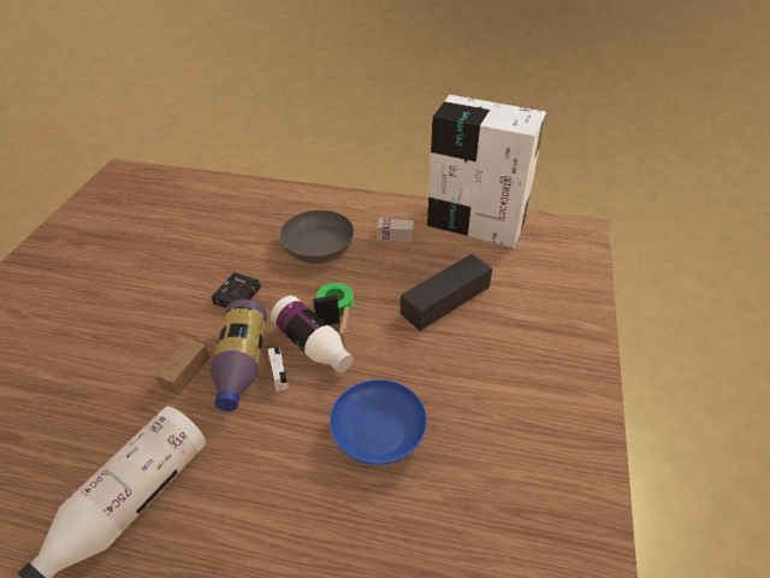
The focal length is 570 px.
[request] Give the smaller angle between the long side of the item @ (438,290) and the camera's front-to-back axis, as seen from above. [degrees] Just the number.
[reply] 52
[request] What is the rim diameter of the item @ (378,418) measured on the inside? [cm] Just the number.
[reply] 12.1
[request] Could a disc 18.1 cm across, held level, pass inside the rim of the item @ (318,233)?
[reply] No.
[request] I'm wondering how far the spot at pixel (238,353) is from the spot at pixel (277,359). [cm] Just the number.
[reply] 5.9
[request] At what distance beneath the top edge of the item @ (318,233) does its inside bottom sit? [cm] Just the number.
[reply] 2.8
